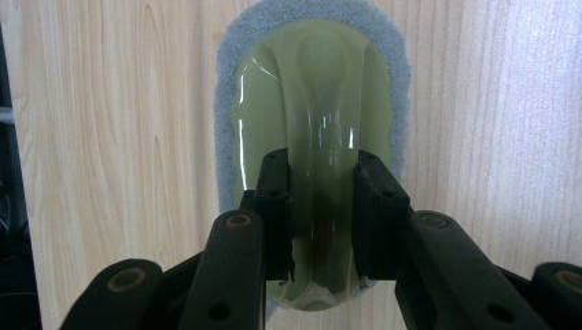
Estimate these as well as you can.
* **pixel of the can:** Can not found.
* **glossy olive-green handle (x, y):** (316, 88)
